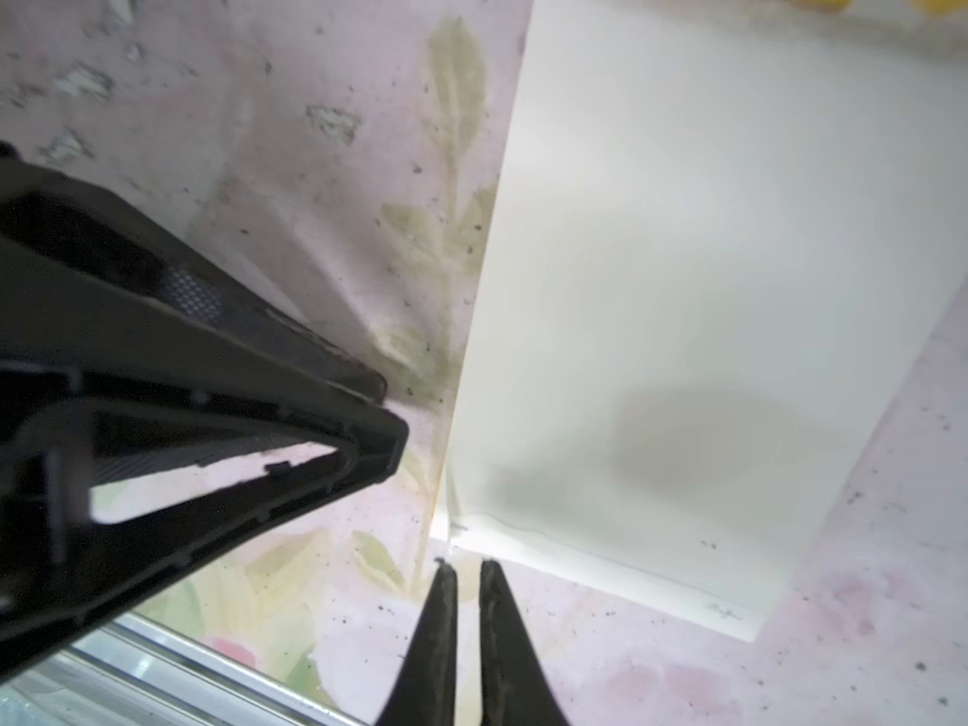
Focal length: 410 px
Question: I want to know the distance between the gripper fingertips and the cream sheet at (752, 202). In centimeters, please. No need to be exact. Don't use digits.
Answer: ten centimetres

